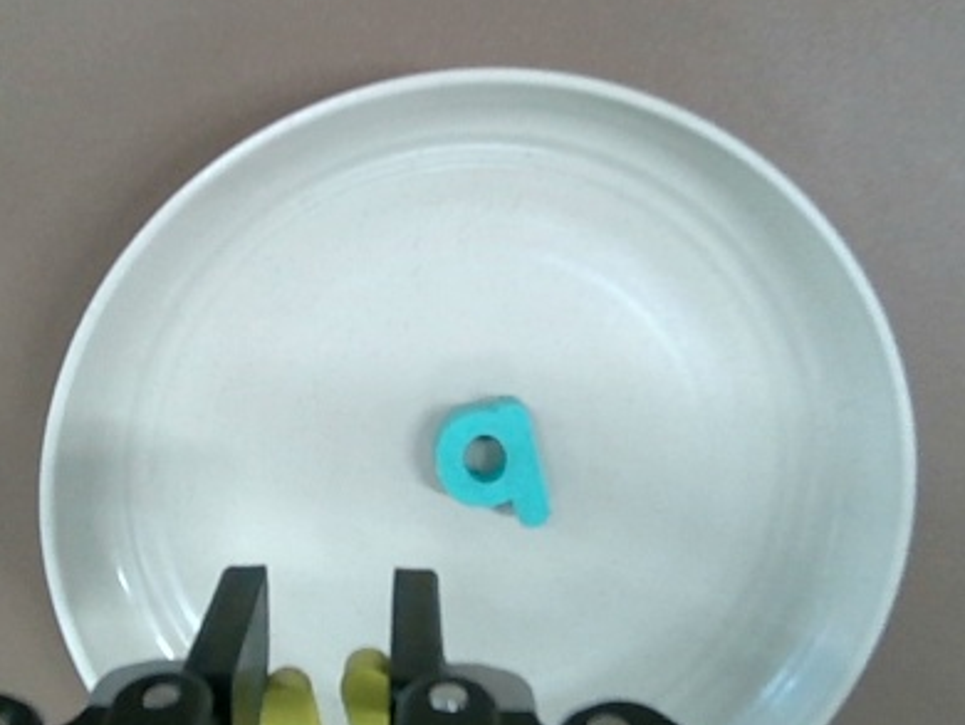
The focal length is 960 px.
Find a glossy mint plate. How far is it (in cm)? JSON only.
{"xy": [426, 246], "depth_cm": 22.3}
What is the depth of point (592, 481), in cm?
23.6
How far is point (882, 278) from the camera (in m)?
0.235
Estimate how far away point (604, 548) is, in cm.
23.9
